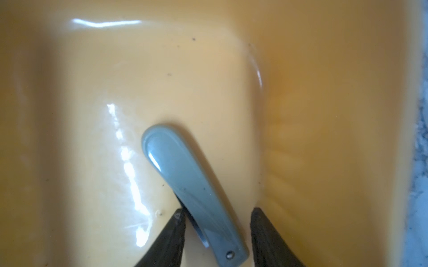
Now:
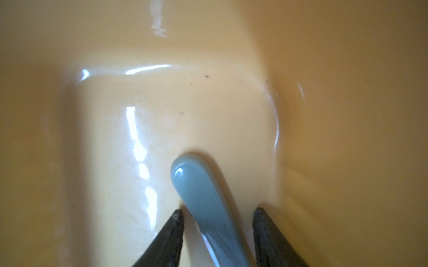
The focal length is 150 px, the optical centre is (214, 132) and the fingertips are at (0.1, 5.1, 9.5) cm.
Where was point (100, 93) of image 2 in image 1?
[83, 50]
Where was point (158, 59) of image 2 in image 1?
[143, 17]
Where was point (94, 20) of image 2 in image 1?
out of view
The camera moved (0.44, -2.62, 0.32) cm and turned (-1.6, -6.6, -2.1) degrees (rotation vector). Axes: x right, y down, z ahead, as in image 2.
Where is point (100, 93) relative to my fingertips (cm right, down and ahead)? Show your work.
In image 1: (83, 50)
Lens distortion: small
Without the rotation = (83, 50) rotated by (1.6, 6.6, 2.1) degrees = (112, 48)
Disparity in y = 48 - 93 = -45 px
Pixels from centre = 48 - 132 = -84 px
Depth = (focal length · move down - pixels from centre · move ahead) / disparity = (150 · (-2.62) - (-84) · 0.32) / (-45) = (-393 - (-26.88)) / (-45) = -366.12 / (-45) = 8.1 cm
Right of the camera = (x - centre x) · depth / focal length = (100 - 214) · 8.1 / 150 = -6.2 cm
Down from the camera = (y - centre y) · depth / focal length = (93 - 132) · 8.1 / 150 = -2.1 cm
From the fingertips = (right, down, depth) - fingertips = (-6.2, -2.1, 8.1) - (0.1, 5.1, 9.5) = (-6.3, -7.2, -1.4) cm
Between the fingers? no
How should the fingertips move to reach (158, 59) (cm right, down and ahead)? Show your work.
In image 1: (143, 17)
Lens distortion: small
Without the rotation = (143, 17) rotated by (1.6, 6.6, 2.1) degrees = (166, 13)
Disparity in y = 13 - 59 = -46 px
Pixels from centre = 13 - 132 = -119 px
Depth = (focal length · move down - pixels from centre · move ahead) / disparity = (150 · (-2.62) - (-119) · 0.32) / (-46) = (-393 - (-38.08)) / (-46) = -354.92 / (-46) = 7.7 cm
Right of the camera ≈ -2.9 cm
Down from the camera ≈ -3.5 cm
From the fingertips = (right, down, depth) - fingertips = (-2.9, -3.5, 7.7) - (0.1, 5.1, 9.5) = (-3.0, -8.6, -1.8) cm
Between the fingers? no
